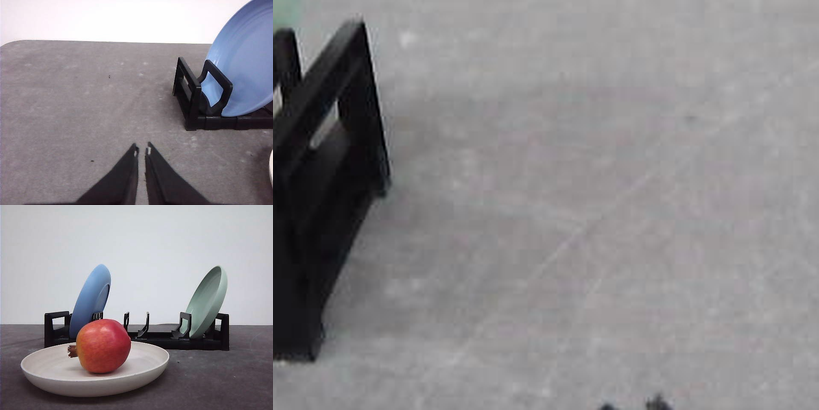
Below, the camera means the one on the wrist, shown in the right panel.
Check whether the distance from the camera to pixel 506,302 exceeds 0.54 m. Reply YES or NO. NO
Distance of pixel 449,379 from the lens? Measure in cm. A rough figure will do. approximately 29 cm
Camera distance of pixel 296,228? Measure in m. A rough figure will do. approximately 0.29 m
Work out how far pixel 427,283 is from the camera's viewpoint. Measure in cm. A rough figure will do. approximately 34 cm
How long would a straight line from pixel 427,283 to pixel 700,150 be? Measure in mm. approximately 163 mm
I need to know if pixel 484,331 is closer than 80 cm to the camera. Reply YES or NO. YES
